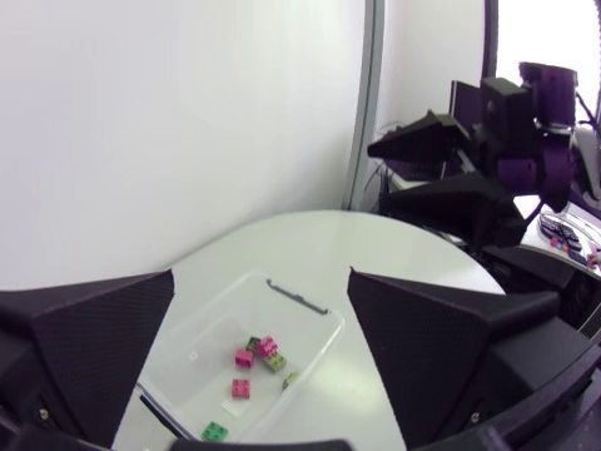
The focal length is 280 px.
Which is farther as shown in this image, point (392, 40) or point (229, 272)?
point (392, 40)

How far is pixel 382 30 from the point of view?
71.6 cm

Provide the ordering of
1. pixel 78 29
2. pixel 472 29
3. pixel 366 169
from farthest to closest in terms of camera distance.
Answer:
1. pixel 472 29
2. pixel 366 169
3. pixel 78 29

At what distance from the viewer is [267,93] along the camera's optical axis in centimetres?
78.6

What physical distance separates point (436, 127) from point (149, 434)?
59.4cm

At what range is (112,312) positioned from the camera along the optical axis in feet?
0.19

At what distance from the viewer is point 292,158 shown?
103.2 centimetres

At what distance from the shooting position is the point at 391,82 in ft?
5.67

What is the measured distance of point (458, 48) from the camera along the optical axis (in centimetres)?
152.1

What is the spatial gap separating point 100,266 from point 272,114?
66.3 cm

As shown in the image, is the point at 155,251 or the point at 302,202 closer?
the point at 155,251

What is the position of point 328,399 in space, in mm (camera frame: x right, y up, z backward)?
(63, -321, -457)

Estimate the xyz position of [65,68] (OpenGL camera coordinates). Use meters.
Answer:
(-0.401, 0.272, -0.309)

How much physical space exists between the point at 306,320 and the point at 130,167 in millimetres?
472

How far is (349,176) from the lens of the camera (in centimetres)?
102.2

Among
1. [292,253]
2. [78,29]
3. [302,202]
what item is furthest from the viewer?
[302,202]

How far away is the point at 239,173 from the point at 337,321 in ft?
1.85

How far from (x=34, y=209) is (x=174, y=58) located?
0.44 meters

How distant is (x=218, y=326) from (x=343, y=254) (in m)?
0.48

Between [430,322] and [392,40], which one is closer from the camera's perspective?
[430,322]

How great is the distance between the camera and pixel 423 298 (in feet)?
0.22

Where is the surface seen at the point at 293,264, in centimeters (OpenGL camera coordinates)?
(-1.7, -10.7, -76.9)

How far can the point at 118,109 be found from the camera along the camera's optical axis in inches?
17.34
